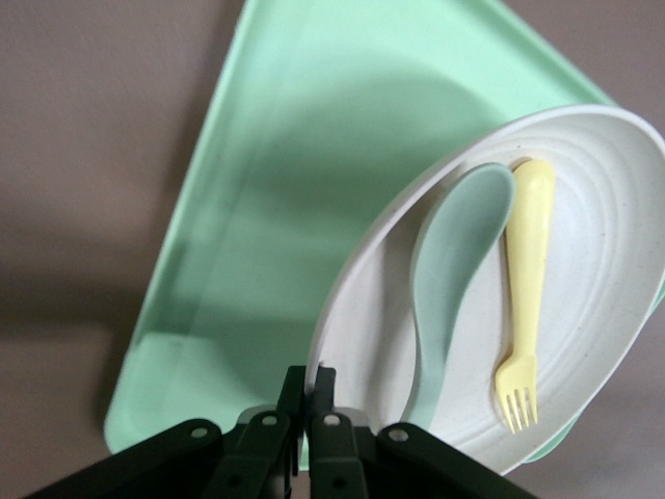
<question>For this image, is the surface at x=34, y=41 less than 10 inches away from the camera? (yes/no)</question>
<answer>yes</answer>
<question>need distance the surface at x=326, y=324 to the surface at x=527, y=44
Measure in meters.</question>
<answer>My estimate is 0.164 meters.</answer>
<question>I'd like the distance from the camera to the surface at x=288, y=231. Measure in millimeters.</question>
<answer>Looks like 186 millimeters.</answer>
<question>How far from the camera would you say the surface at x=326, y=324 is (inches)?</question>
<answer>I'd say 5.5 inches.</answer>
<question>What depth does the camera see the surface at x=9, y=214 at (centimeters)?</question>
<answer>I'd say 14.4 centimeters.</answer>
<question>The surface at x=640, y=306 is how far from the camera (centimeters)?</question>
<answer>Depth: 20.9 centimeters.</answer>
